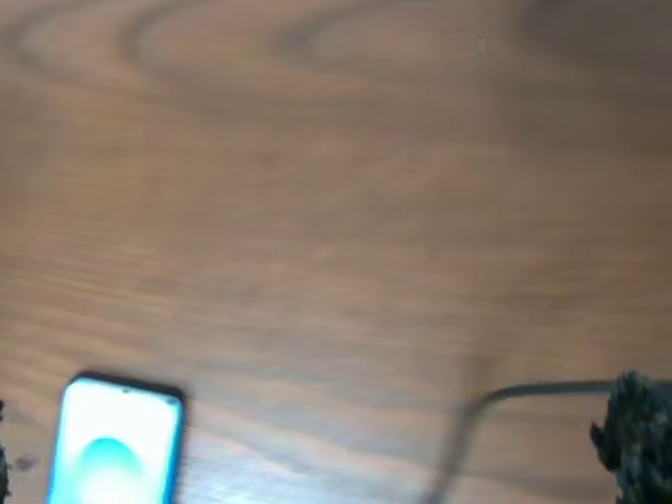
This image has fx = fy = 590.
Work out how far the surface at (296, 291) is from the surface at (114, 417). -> 5.1 inches.
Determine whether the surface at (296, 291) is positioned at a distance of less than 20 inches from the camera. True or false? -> True.
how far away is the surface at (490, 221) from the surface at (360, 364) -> 4.1 inches.
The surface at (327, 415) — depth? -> 12.9 inches.
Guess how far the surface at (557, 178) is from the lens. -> 12.6 inches.
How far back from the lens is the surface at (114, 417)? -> 13.2 inches.
